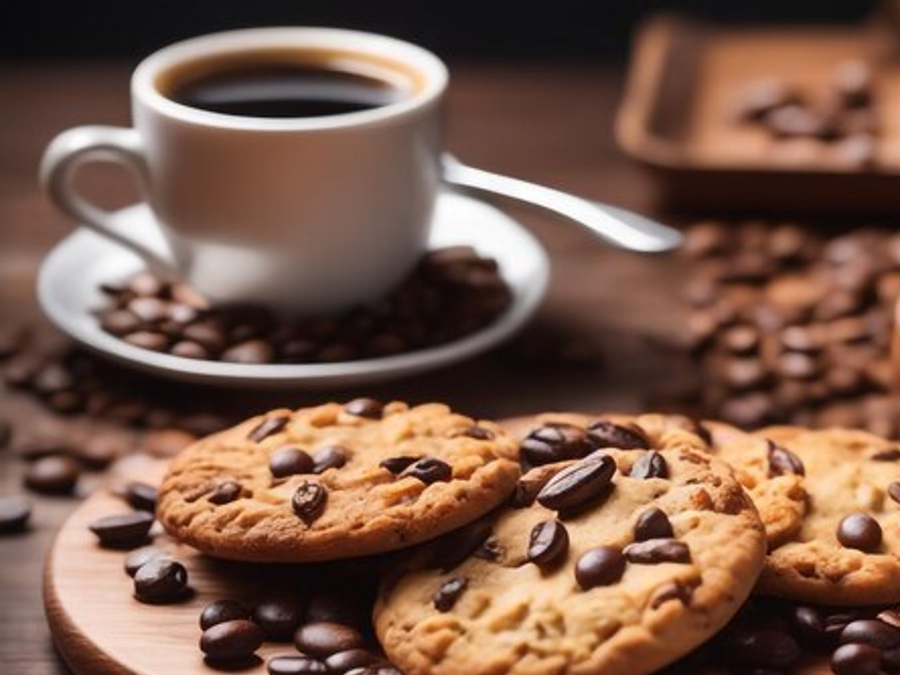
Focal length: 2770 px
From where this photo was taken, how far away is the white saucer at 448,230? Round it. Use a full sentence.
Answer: The range from the camera to the white saucer at 448,230 is 0.81 meters.
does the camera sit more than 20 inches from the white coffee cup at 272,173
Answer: yes
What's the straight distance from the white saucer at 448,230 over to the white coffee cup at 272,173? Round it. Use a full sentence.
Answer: Between the white saucer at 448,230 and the white coffee cup at 272,173, the distance is 0.09 meters.
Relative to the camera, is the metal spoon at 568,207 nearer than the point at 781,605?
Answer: no
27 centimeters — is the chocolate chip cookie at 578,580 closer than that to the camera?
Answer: no
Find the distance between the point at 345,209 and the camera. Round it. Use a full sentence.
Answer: Relative to the camera, the point at 345,209 sits at a depth of 0.74 meters.
